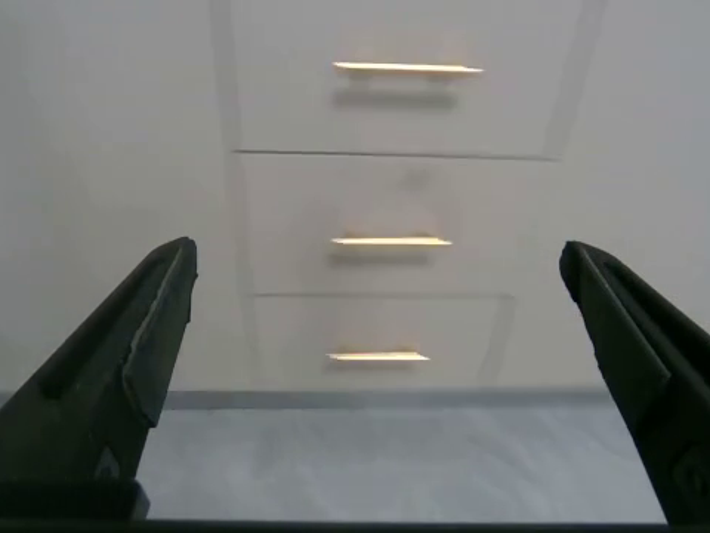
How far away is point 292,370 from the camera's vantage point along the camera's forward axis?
828 millimetres

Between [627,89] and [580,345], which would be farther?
[580,345]

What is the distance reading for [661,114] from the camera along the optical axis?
0.607 m

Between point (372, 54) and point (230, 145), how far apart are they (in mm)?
203

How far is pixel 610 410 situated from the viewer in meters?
1.009

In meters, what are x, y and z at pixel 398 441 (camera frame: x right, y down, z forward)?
(0.081, 0.326, 0.905)

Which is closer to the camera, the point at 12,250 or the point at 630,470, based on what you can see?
the point at 12,250

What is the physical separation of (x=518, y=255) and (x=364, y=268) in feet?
0.742

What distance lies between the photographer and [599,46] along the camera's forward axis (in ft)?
1.828

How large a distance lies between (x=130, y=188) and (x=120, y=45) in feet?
0.578

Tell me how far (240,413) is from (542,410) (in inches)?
23.69

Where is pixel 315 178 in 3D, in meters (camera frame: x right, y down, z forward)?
(-0.051, -0.114, 0.631)

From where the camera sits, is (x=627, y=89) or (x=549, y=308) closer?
(x=627, y=89)

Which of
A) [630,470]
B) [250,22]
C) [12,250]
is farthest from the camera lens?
[630,470]

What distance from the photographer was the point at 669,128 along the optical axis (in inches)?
24.34

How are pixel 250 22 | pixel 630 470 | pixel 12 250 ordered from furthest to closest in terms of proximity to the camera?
pixel 630 470 > pixel 12 250 > pixel 250 22

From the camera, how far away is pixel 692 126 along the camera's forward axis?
0.619 m

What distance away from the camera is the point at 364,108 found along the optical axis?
58.3 cm

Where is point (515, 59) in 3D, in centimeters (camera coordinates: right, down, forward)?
(18.4, -23.7, 56.0)

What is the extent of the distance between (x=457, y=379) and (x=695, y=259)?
1.360 ft

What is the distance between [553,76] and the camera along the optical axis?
0.572 metres

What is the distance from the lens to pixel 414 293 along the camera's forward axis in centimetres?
74.8

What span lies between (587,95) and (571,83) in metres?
0.028
